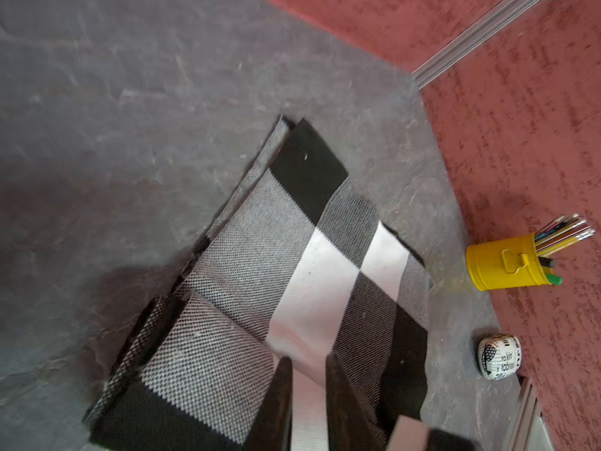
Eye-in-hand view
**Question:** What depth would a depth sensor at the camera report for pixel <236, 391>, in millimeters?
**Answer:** 172 mm

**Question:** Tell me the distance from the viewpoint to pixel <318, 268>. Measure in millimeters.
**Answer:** 276 mm

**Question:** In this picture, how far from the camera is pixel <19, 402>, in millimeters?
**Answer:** 136 mm

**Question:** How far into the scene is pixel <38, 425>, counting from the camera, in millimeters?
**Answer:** 138 mm

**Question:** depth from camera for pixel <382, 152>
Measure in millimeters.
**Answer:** 424 mm

